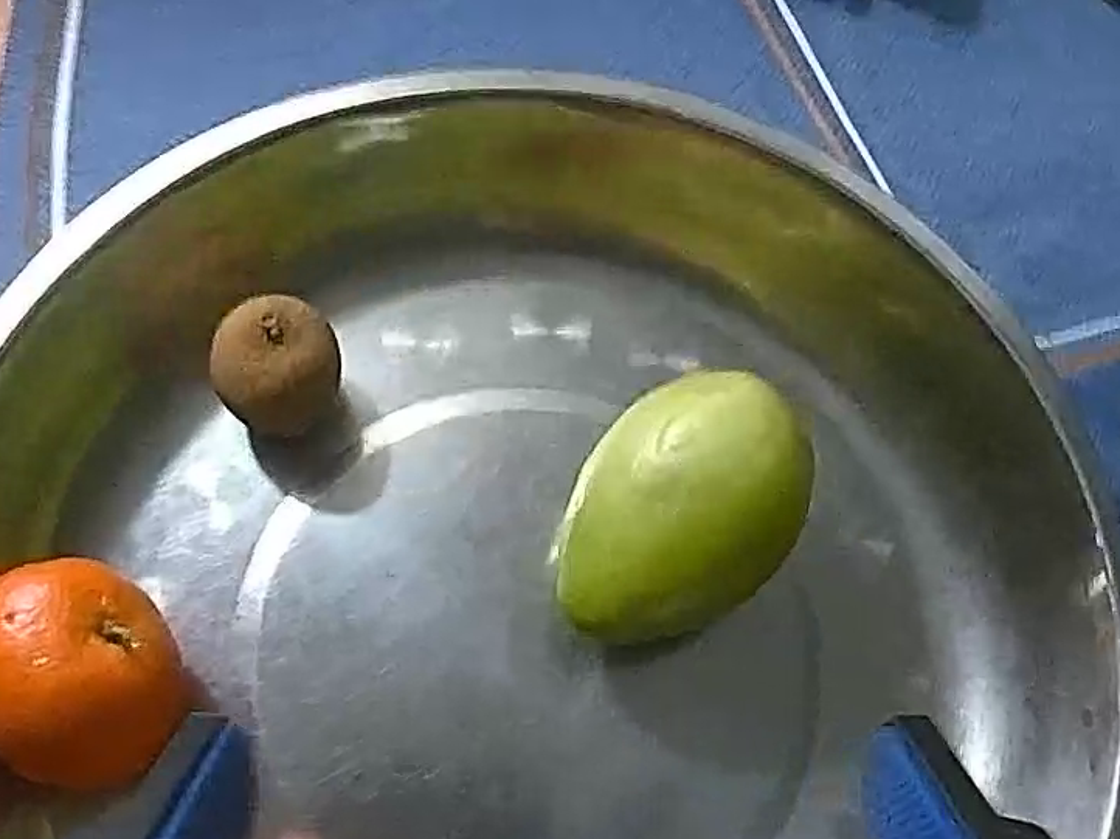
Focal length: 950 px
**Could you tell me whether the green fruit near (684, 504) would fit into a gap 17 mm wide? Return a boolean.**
False

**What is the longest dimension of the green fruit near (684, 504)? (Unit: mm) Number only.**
56

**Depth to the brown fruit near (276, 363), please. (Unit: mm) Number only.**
172

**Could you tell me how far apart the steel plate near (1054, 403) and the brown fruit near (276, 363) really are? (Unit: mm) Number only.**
154

